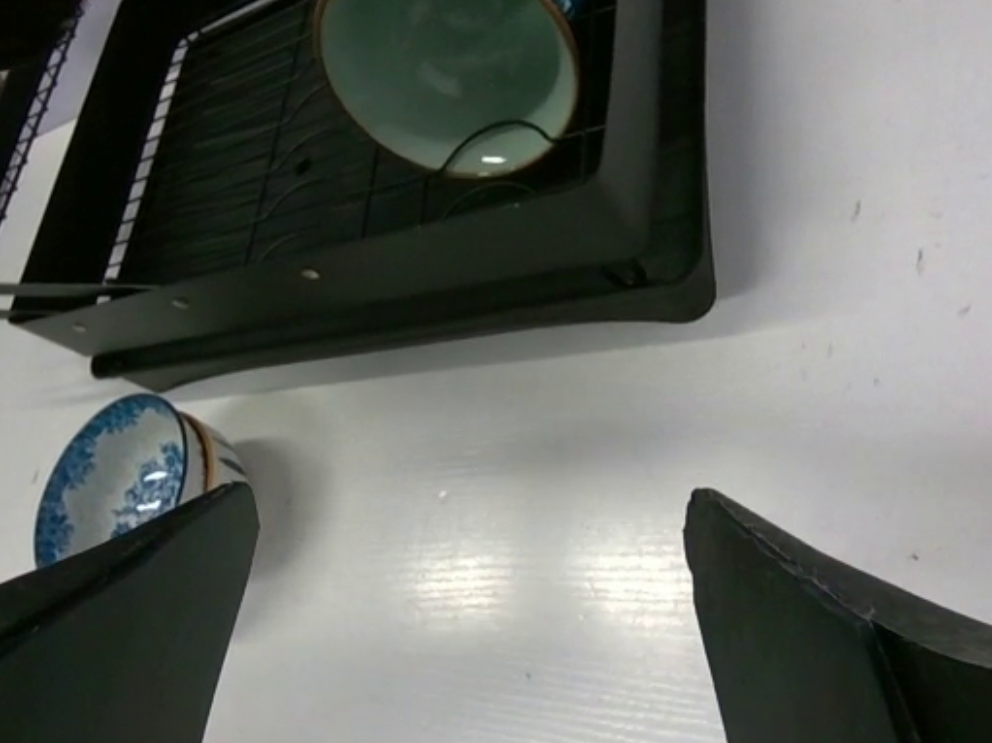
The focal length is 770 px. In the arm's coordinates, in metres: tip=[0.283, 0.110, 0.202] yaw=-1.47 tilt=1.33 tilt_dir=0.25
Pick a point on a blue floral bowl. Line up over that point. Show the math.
Blue floral bowl: at (134, 462)
Where the gripper would land: (735, 625)
Offset right in the image ≈ -0.338 m
Offset up in the image ≈ 0.114 m
Image right, in the arm's axes = (cos(yaw), sin(yaw)) = (cos(-1.47), sin(-1.47)) = (0.101, -0.995)
Image up, in the arm's axes = (-sin(yaw), cos(yaw)) = (0.995, 0.101)
Move = offset right × image right + offset up × image up = -0.338 × (0.101, -0.995) + 0.114 × (0.995, 0.101) = (0.079, 0.348) m
Goal = tip + move = (0.283, 0.110) + (0.079, 0.348) = (0.362, 0.458) m
Distance to move = √(0.079² + 0.348²) = 0.357 m
Already lined up (within 0.02 m)? 0.357 ≥ 0.02, so no
